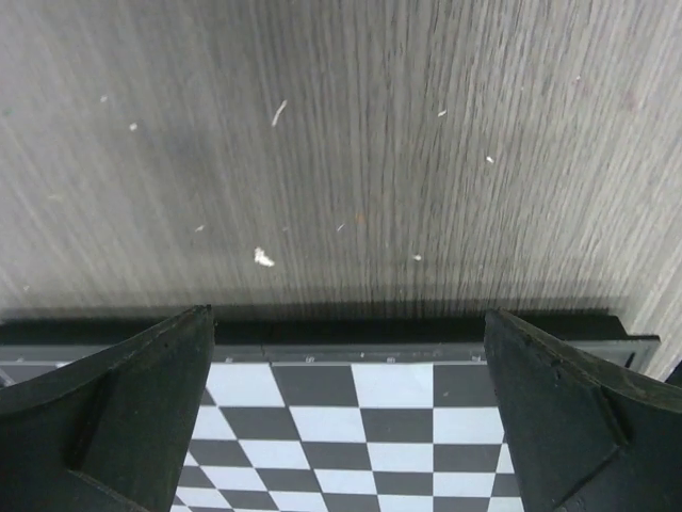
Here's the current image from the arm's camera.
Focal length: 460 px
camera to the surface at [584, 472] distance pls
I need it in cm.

8.4 cm

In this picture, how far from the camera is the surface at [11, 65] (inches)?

5.7 in

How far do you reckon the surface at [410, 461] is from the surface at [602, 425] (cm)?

20.2 cm

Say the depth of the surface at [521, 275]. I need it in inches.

7.2 in

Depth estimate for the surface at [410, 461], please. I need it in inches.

10.2 in

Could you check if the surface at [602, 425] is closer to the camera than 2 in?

No

